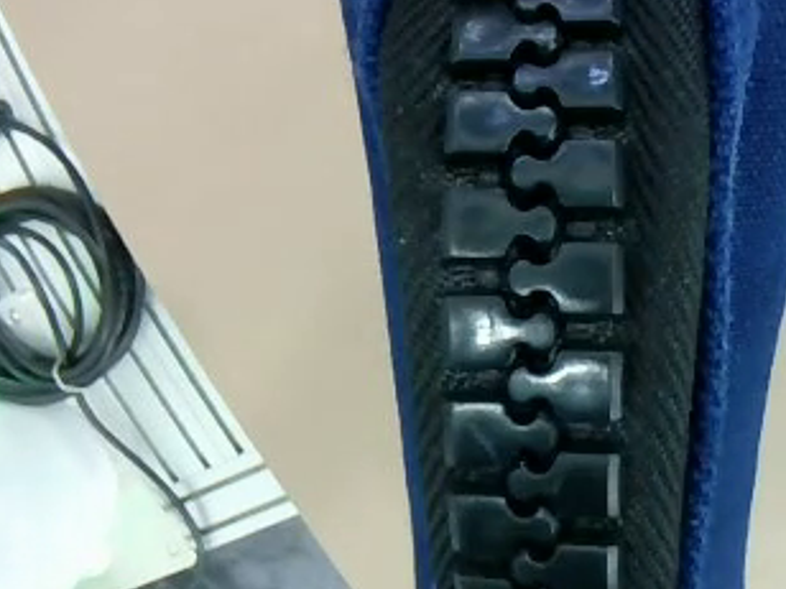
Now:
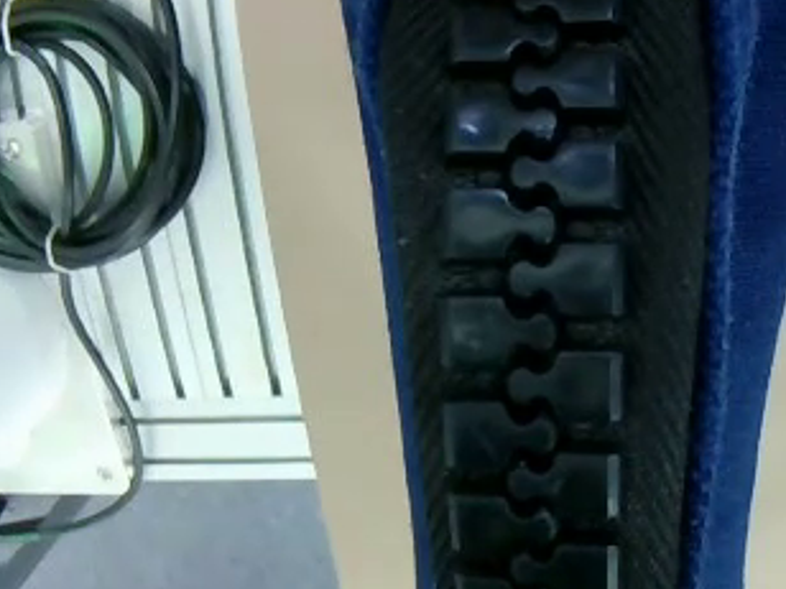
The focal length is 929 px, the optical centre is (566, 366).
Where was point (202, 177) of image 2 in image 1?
[145, 281]
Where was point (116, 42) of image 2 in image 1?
[53, 211]
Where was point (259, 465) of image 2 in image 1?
[287, 503]
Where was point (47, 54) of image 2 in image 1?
[12, 238]
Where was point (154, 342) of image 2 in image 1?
[172, 431]
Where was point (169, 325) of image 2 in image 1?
[176, 411]
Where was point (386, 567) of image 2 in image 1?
[349, 521]
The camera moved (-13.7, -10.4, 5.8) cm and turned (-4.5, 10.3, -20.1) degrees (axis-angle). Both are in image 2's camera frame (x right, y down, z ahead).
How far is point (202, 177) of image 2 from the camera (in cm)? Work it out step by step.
Same point in image 1: (145, 281)
Lens distortion: too large to triangulate
Depth by eye ≈ 44.7 cm
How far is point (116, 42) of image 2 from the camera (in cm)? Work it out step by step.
Same point in image 1: (53, 211)
Lens distortion: too large to triangulate
Depth by eye ≈ 39.2 cm
